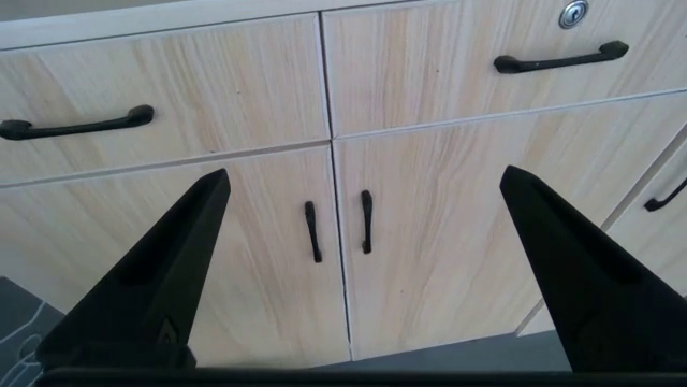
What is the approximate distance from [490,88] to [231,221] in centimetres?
36.5

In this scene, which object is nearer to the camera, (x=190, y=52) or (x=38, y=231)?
(x=190, y=52)

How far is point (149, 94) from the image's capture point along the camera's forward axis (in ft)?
1.051

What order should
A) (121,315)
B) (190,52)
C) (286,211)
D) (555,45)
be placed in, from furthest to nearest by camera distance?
(286,211) > (555,45) > (190,52) > (121,315)

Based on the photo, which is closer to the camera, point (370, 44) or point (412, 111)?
point (370, 44)

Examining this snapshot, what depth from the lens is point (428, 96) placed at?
0.395 metres

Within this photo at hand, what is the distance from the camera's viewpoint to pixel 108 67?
29.4cm

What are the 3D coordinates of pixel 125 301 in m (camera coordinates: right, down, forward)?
(-0.042, 0.021, 0.067)

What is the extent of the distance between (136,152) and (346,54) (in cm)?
23.7

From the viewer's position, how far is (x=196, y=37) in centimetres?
29.0

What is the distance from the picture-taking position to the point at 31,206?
0.402 metres

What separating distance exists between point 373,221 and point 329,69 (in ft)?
0.812

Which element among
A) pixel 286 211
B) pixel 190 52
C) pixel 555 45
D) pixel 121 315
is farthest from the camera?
pixel 286 211

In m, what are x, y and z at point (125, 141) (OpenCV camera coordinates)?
(-0.220, -0.051, 0.354)

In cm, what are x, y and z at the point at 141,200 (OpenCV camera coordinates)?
(-24.4, 1.0, 42.4)

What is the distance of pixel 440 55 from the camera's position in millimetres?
359

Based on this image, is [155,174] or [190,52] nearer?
[190,52]

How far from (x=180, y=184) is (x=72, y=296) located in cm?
35.3

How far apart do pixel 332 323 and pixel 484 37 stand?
61.6 cm

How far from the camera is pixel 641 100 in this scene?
1.413 ft

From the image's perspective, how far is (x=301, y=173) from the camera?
1.444 ft

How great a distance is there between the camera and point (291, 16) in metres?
0.293

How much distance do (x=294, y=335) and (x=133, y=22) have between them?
0.695m
